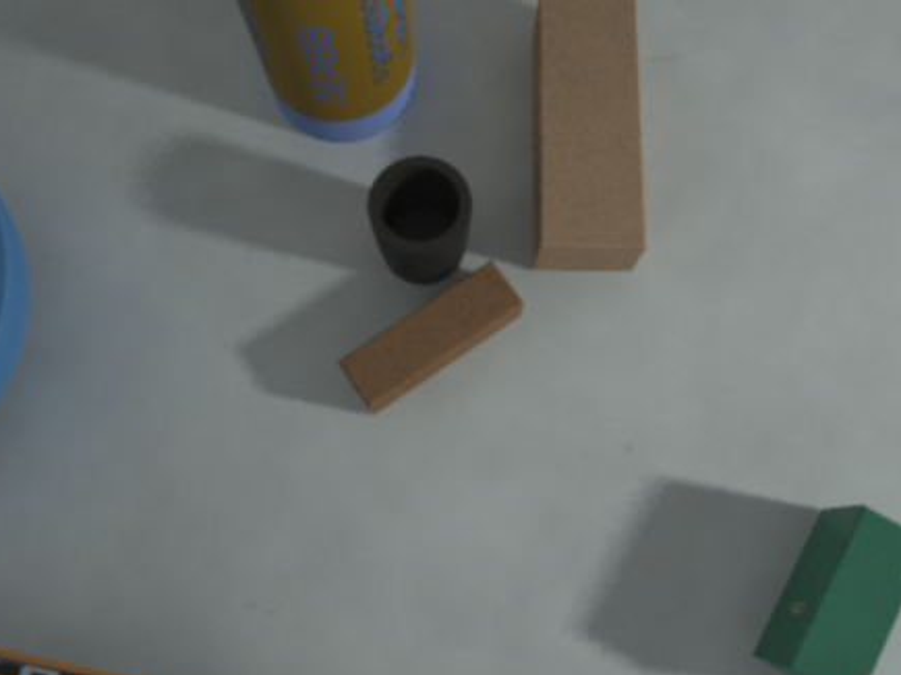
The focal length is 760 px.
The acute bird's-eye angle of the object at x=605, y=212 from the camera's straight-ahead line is 2°.
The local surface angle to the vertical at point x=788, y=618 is 0°.
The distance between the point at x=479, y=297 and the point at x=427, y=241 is 1.1 inches.
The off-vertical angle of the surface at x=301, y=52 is 0°.
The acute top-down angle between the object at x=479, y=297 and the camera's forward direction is 56°.
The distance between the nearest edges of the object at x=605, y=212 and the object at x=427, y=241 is 0.9 inches.
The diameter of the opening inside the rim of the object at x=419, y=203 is 1.1 inches.
